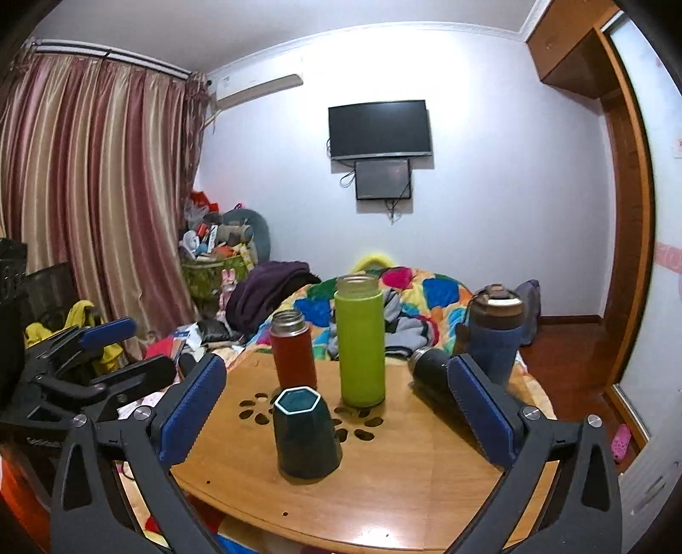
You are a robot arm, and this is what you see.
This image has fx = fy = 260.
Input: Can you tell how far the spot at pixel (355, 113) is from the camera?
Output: The z-distance from the camera to the spot at pixel (355, 113) is 6 ft.
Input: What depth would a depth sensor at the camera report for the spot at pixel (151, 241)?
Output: The camera sees the spot at pixel (151, 241) at a depth of 5 ft.
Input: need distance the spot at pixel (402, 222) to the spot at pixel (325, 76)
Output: Going straight from the spot at pixel (402, 222) to the spot at pixel (325, 76) covers 5 ft.
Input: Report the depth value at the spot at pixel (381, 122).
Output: From where the picture was taken, the spot at pixel (381, 122) is about 5 ft away.
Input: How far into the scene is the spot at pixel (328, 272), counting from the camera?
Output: By my estimate, the spot at pixel (328, 272) is 7 ft from the camera.
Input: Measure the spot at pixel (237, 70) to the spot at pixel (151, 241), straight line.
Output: As the crow flies, the spot at pixel (237, 70) to the spot at pixel (151, 241) is 6 ft.
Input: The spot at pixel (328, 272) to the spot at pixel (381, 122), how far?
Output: Straight-line distance, the spot at pixel (328, 272) to the spot at pixel (381, 122): 4 ft.
